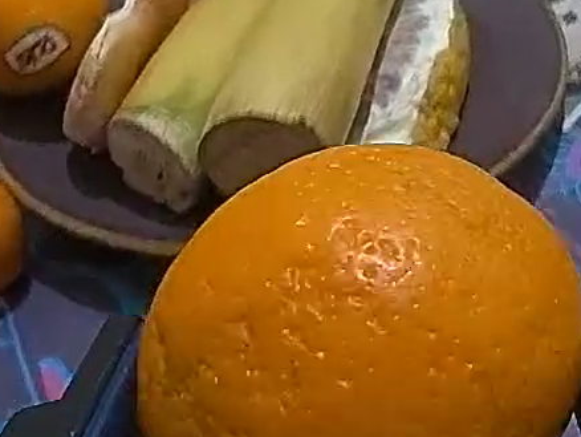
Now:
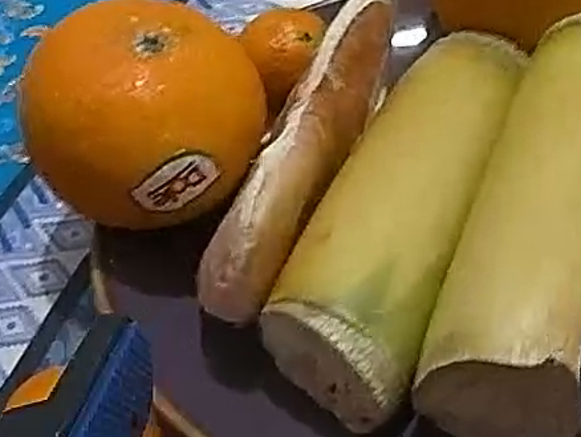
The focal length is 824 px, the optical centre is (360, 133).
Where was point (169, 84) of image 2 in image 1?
out of view
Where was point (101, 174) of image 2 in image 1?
out of view
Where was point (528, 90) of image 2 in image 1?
out of view
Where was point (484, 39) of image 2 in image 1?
out of view
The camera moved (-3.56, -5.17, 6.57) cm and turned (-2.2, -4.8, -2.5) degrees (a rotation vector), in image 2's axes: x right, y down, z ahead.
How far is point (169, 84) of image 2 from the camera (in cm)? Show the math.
In image 1: out of view, so can't triangulate
Depth by eye ≈ 18.3 cm
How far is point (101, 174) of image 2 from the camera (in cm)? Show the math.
In image 1: out of view, so can't triangulate
Depth by eye ≈ 17.8 cm
